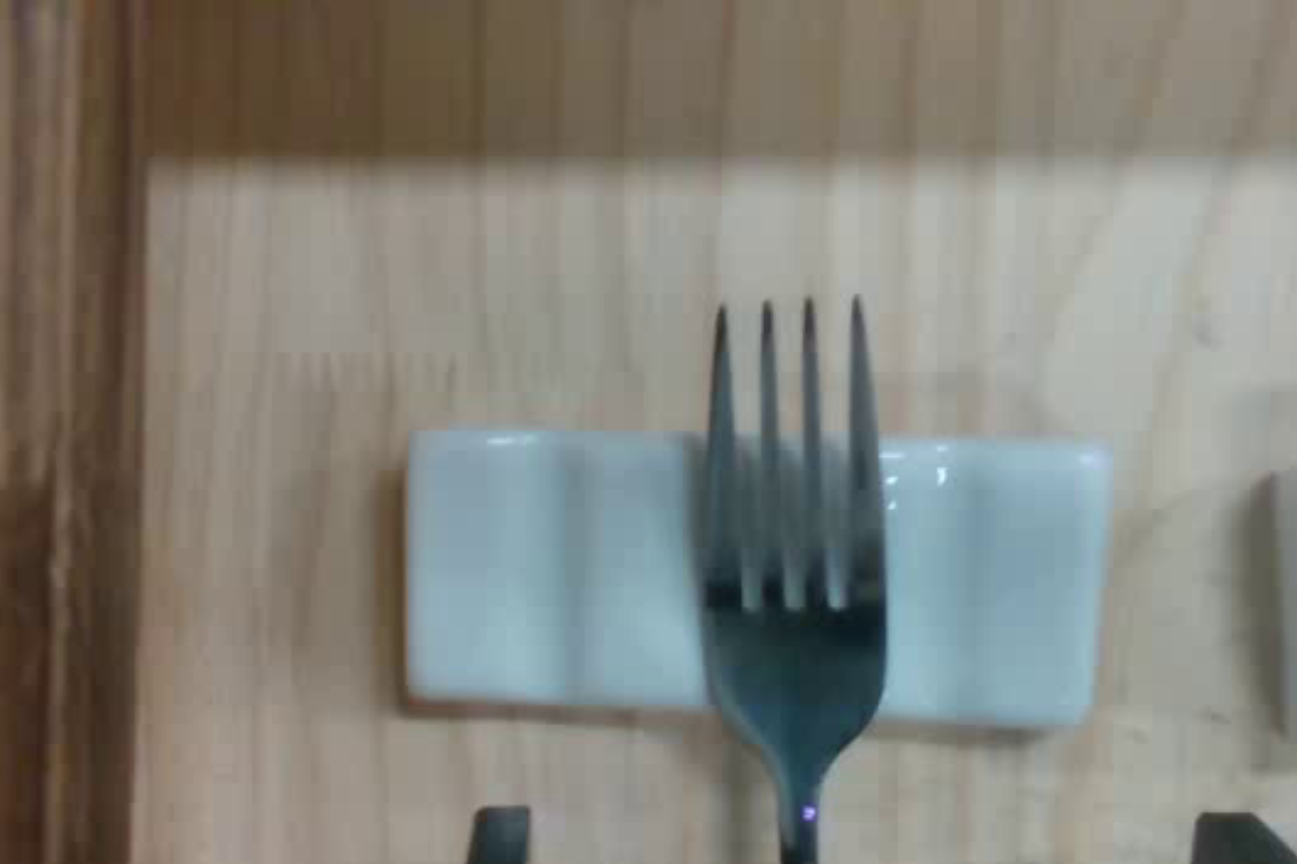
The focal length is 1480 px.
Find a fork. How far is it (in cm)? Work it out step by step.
Pixel: (794, 613)
Edges: (713, 699), (882, 693)
Size in the image = √((882 - 713)² + (699 - 693)²) = 169 px
True size ≈ 2.6 cm
Depth = focal length × true size / size in the image = 1480 × 2.6 / 169 = 22.8 cm
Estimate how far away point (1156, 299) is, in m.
0.24
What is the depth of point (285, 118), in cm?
25.9
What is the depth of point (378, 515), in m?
0.26
